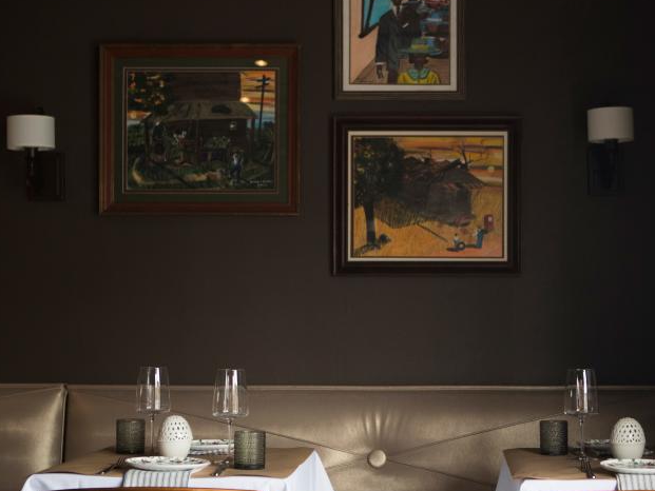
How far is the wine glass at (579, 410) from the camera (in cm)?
311.9
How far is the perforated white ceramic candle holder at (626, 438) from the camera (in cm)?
304.5
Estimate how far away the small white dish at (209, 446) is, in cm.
322.5
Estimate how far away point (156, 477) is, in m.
2.729
